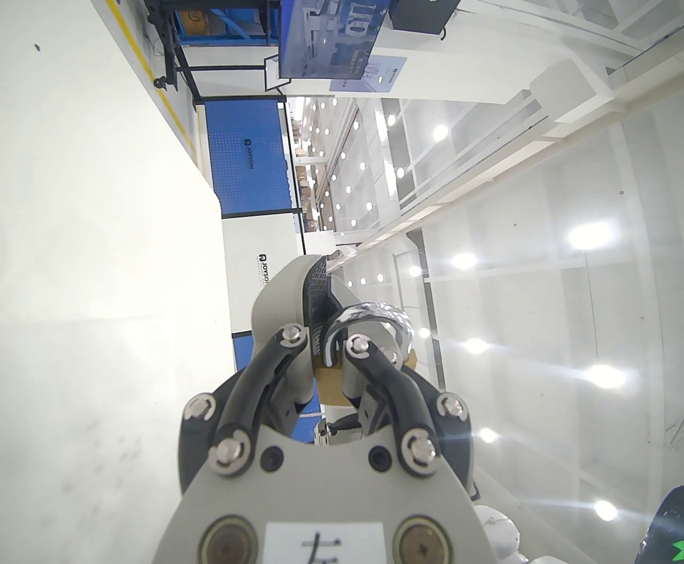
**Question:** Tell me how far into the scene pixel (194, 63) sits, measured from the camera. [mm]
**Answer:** Pixel (194, 63) sits about 2518 mm away.

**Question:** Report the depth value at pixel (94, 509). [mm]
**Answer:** 148 mm, roughly.

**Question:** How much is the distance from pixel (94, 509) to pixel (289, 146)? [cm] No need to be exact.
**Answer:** 375 cm or so.

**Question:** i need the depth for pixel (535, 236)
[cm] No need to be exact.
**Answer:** 489 cm from the camera.

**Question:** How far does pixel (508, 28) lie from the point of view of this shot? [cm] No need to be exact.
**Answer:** Roughly 258 cm from the viewpoint.

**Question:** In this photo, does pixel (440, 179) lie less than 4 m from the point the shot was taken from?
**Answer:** No.

